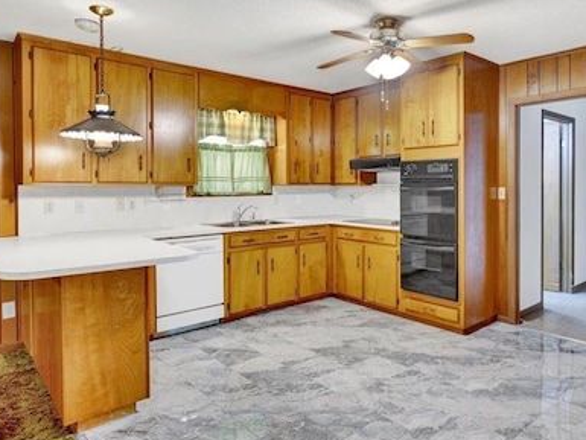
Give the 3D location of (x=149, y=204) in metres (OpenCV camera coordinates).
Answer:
(-1.34, -0.16, 4.50)

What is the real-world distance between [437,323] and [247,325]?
1.74 m

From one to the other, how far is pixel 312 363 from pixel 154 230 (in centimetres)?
193

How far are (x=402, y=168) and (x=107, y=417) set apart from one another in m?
2.99

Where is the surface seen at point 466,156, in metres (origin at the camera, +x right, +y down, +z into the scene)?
(1.48, -0.54, 3.65)

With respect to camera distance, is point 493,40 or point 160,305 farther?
point 160,305

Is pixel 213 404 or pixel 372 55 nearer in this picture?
pixel 213 404

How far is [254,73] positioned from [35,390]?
3.14 meters

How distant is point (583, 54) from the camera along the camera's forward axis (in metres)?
3.29

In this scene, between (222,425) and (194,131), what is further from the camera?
(194,131)

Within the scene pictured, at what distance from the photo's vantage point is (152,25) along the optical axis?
3.16 m

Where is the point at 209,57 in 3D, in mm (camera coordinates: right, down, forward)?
(-712, -1425, 3941)

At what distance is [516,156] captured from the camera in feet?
12.7

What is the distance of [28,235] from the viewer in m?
3.87

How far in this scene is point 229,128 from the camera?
15.4ft

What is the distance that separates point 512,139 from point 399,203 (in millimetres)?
1290

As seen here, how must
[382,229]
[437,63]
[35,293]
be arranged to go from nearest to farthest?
[35,293] < [437,63] < [382,229]

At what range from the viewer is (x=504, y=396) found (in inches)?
105

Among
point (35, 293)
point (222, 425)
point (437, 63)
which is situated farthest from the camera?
point (437, 63)

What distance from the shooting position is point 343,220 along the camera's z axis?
17.6 feet

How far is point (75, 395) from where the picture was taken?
8.47 ft

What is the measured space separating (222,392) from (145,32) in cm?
255

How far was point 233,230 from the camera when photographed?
14.3 ft
